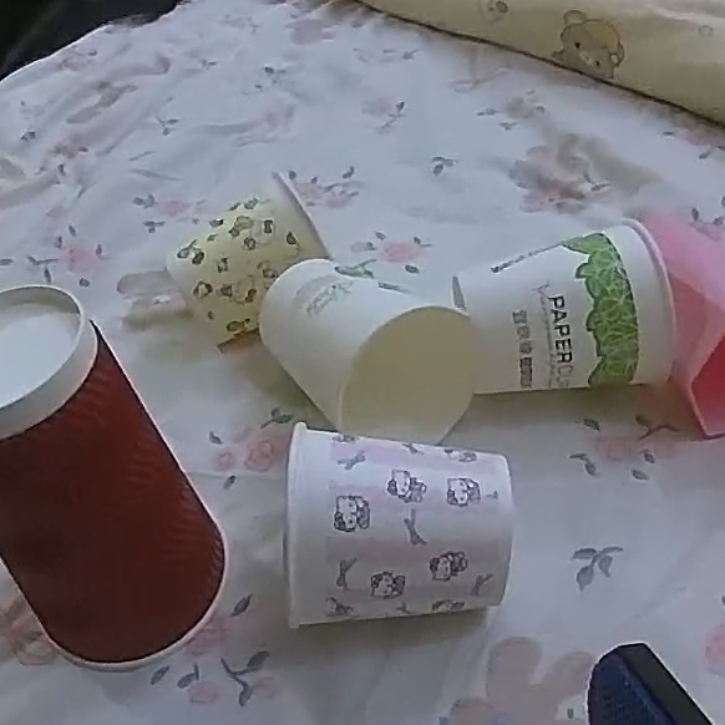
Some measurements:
Question: Does dragging the green-banded cup seen at <567, 326> leftward take it away from the middle of the image?
Answer: No.

Question: If the robot grabbed the green-banded cup seen at <567, 326> when it meant to grab the plain white cup seen at <368, 349>, did it err to the right or left?
Answer: Right.

Question: If this scene were split into depth-ordered layers for compositing, would the layer for the cartoon-print cup seen at <402, 526> sit below the layer for the yellow patterned cup seen at <237, 262>?
Answer: No.

Question: When swapping the plain white cup seen at <368, 349> and the yellow patterned cup seen at <237, 262>, which object travels toward the right of the frame: the yellow patterned cup seen at <237, 262> or the plain white cup seen at <368, 349>?
Answer: The yellow patterned cup.

Question: If the arm swaps the places of the cartoon-print cup seen at <402, 526> and the yellow patterned cup seen at <237, 262>, which way does the cartoon-print cup seen at <402, 526> travel in the image, left or right?
Answer: Left.

